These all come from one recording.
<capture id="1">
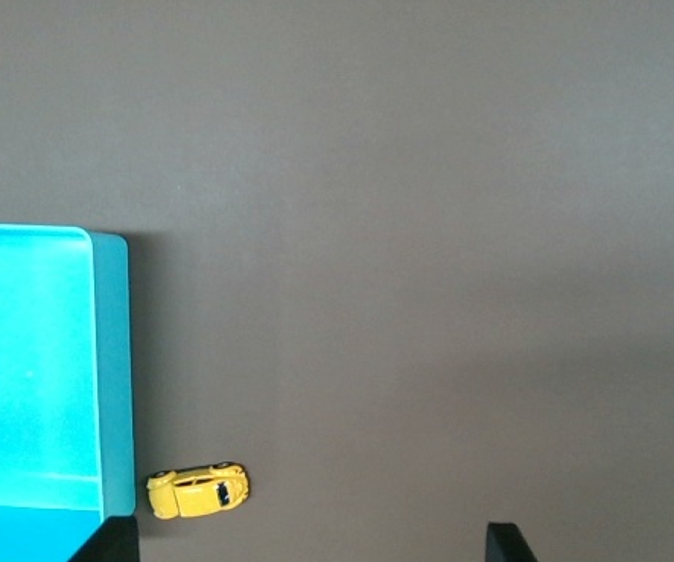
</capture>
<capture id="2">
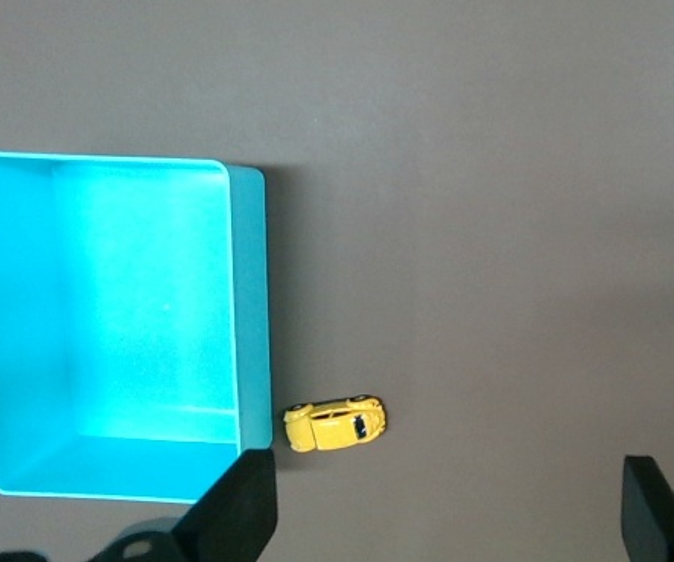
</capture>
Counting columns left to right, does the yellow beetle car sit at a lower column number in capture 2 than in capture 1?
No.

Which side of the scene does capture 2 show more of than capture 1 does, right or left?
Left.

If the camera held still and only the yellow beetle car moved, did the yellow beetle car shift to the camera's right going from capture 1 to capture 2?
Yes.

